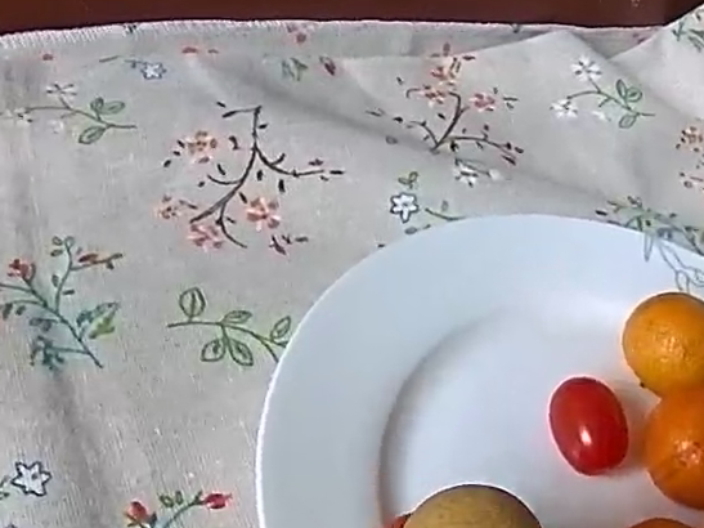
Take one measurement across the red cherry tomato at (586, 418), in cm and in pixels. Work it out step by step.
Actual span: about 2.6 cm
Edges: (573, 378), (605, 473)
Apparent span = sqrt((605 - 573)^2 + (473 - 378)^2) = 100 px
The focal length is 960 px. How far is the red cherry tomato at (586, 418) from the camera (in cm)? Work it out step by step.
Depth = focal length * actual span / apparent span = 960 * 2.6 / 100 = 25.0 cm
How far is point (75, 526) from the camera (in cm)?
20.0
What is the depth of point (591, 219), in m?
0.318
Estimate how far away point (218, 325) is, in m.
0.252
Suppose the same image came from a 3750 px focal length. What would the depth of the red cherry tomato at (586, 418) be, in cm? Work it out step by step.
Depth = focal length * actual span / apparent span = 3750 * 2.6 / 100 = 97.5 cm
